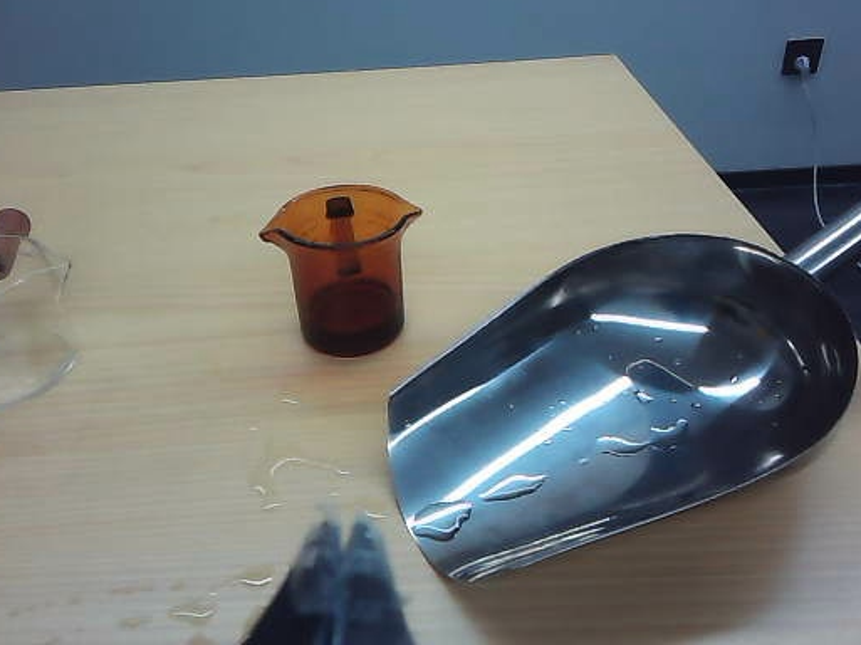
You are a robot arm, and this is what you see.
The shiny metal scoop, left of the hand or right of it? right
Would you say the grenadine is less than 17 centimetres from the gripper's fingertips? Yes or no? no
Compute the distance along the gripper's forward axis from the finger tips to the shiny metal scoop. ~16.3 centimetres
